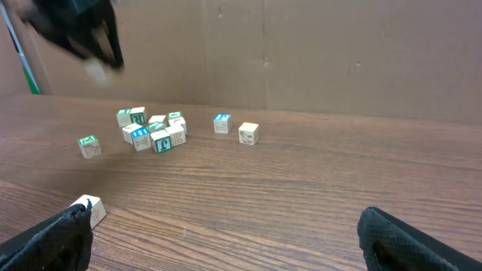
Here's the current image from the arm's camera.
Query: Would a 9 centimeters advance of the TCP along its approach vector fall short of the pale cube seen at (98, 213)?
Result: Yes
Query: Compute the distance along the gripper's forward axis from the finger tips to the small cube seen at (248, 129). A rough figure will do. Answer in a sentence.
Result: Ignoring sideways offset, the small cube seen at (248, 129) is ahead of the fingertips along the tool axis by 0.37 meters.
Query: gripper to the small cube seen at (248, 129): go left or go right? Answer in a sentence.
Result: Compared with the jaws, the small cube seen at (248, 129) is off to the right.
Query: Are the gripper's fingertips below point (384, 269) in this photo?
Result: No.
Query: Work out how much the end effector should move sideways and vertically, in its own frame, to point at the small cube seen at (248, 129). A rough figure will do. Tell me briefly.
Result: You'd move 0.03 meters to the right and 0.15 meters down.
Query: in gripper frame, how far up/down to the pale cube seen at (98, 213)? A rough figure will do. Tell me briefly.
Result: Move the gripper 0.18 meters down.
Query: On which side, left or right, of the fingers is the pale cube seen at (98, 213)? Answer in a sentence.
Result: For alignment with the pale cube seen at (98, 213), the direction of travel is left.
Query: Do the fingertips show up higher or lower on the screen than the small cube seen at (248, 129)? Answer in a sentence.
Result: In the photo, the fingertips appear lower than the small cube seen at (248, 129).
